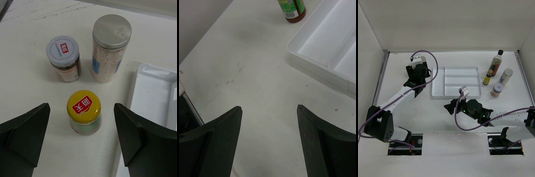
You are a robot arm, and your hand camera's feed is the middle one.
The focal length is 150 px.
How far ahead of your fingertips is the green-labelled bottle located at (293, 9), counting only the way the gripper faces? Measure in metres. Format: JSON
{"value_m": 0.267}
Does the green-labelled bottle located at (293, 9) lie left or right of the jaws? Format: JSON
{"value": "right"}
